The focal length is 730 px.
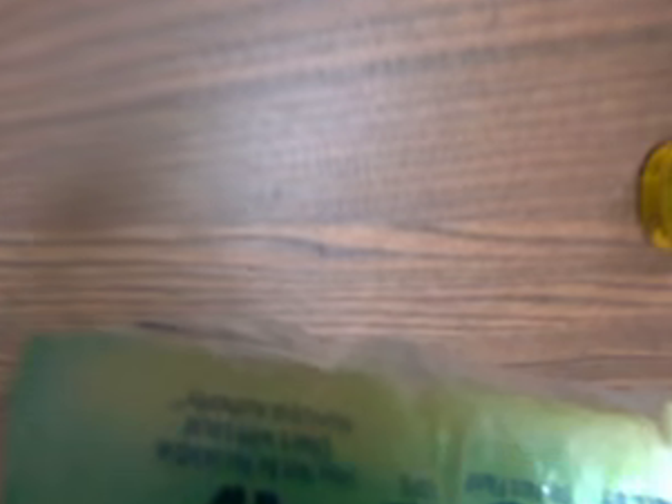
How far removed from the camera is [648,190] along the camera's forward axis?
0.38 metres

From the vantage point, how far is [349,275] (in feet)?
1.16

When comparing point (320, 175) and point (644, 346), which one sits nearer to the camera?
point (320, 175)

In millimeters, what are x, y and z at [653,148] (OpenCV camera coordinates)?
(167, -54, 384)

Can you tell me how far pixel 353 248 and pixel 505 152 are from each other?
9.2cm

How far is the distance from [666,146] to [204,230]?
24.1 cm

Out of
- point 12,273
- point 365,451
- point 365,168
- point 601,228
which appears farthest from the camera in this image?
point 601,228

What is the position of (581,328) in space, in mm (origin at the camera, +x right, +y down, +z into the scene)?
(129, 41, 382)

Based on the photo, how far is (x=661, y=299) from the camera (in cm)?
39.1

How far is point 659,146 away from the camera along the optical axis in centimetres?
38.4

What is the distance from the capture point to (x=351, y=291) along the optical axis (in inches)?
13.97

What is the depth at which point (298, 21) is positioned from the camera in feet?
1.12

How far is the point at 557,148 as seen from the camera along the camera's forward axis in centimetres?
37.3

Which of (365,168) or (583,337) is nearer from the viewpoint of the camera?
(365,168)

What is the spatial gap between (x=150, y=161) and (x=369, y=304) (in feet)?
0.41

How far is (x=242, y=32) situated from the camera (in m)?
0.34

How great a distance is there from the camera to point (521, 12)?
1.196ft

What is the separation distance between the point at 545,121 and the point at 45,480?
13.80 inches

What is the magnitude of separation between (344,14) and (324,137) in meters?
0.06

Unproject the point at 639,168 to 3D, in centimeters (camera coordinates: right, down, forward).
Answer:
(15.9, -4.4, 38.3)

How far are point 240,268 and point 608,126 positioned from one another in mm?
203

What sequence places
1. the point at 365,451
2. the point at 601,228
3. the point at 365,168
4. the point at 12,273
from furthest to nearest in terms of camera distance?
the point at 601,228 → the point at 365,168 → the point at 12,273 → the point at 365,451

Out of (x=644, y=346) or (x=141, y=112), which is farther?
(x=644, y=346)
